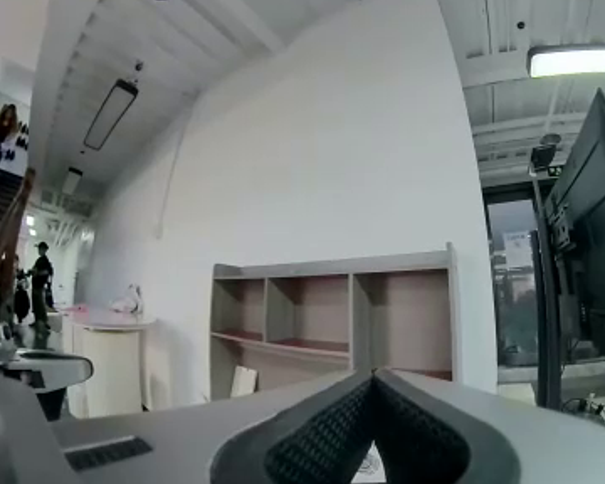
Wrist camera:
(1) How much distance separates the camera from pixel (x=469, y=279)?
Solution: roughly 56.1 cm
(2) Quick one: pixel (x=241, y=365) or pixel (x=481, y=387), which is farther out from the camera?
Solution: pixel (x=241, y=365)
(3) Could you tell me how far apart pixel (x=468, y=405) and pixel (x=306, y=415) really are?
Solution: roughly 5.3 cm
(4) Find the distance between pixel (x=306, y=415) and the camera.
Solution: roughly 7.2 cm
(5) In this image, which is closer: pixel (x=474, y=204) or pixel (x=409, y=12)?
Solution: pixel (x=474, y=204)
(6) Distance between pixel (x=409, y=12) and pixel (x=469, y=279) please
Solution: roughly 130.0 cm
